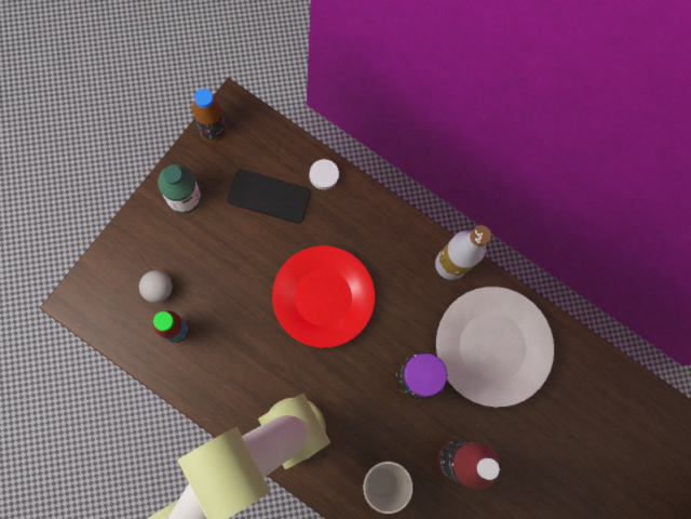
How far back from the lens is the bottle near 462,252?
1.22 m
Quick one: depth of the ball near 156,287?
1.29 m
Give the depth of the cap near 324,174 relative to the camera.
1.39 m
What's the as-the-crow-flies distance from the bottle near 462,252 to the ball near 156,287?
0.53 m
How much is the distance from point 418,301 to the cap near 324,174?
0.29 m
